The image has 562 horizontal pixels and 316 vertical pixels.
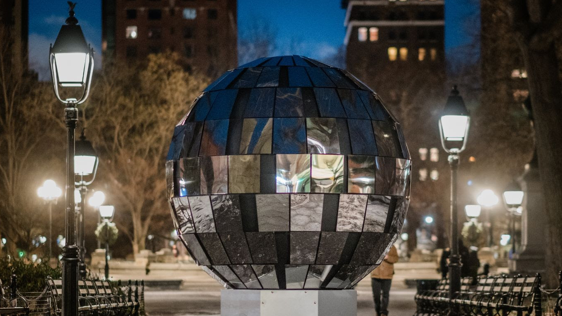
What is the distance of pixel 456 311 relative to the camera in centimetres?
1868

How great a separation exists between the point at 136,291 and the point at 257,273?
31.0 ft

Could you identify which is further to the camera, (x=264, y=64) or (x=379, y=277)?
(x=379, y=277)

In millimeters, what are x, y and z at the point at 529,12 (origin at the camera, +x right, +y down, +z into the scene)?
(5377, -3153, 22030)

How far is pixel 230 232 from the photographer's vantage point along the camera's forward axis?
33.1 ft

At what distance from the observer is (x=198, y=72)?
2815 inches

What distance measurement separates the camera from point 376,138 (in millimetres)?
10219

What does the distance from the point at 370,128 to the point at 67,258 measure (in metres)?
5.56

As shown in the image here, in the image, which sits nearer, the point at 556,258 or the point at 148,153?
the point at 556,258

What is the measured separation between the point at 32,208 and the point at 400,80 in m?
32.0

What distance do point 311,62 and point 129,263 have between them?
37.1m

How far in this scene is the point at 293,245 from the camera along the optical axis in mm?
10003

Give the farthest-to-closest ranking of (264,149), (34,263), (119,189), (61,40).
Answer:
(119,189)
(34,263)
(61,40)
(264,149)

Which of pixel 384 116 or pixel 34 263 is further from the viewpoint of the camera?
pixel 34 263

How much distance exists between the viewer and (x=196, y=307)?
25.2 metres

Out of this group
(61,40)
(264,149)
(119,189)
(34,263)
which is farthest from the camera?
(119,189)

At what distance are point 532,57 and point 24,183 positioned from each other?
104 ft

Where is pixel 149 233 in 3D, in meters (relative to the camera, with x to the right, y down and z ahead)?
(-8.80, 5.03, 67.72)

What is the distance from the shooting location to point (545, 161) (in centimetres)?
2096

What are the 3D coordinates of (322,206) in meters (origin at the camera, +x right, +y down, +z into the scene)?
(0.40, 0.47, 9.91)

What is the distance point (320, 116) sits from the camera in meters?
10.0

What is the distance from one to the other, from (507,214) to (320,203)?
64417 millimetres

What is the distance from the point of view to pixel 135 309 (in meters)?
19.0
